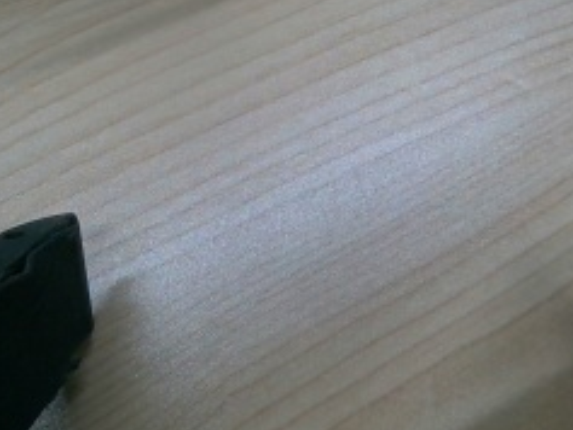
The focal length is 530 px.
Operator: Is it the case that the point at (x=136, y=42) is closer to the camera than the point at (x=499, y=276)?
A: Yes
B: No
Robot: B
Operator: Between the point at (x=230, y=148) and the point at (x=378, y=230), what's the distance?
A: 2.1 centimetres
B: 6.2 centimetres
C: 3.6 centimetres
D: 10.6 centimetres
Robot: C
Operator: Guess how far the point at (x=230, y=148) is from the lens.
A: 17.9 centimetres
B: 11.5 centimetres
Robot: B
Operator: What is the depth value of the point at (x=378, y=230)?
A: 5.1 centimetres
B: 10.7 centimetres
Robot: B
Operator: Guess how far the point at (x=349, y=223) is from the lens.
A: 3.3 centimetres
B: 10.7 centimetres
C: 6.0 centimetres
D: 19.3 centimetres
Robot: B
Operator: camera to the point at (x=172, y=283) distance pls
A: 10.2 centimetres
B: 18.6 centimetres
Robot: A
